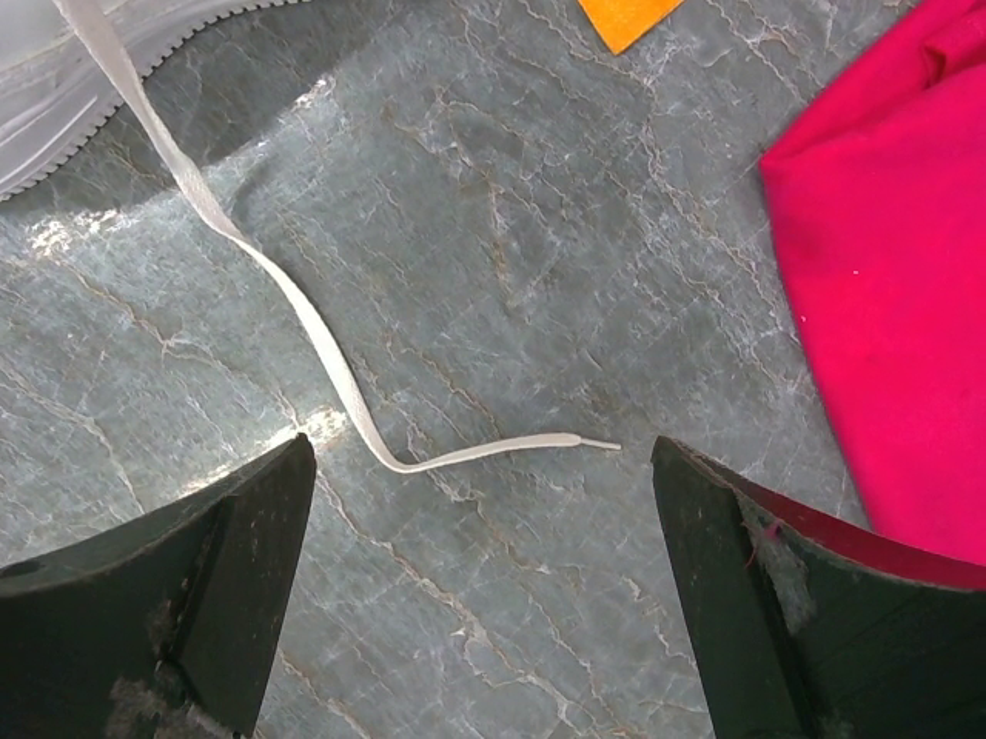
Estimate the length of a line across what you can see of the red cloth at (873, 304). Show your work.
Physical span ≈ 20.1 cm
Edge pixels: (873, 48), (873, 524)
Span in the image = 524 - 48 = 476 px
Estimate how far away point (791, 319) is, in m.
0.255
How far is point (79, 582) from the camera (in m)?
0.067
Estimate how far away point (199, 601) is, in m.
0.091
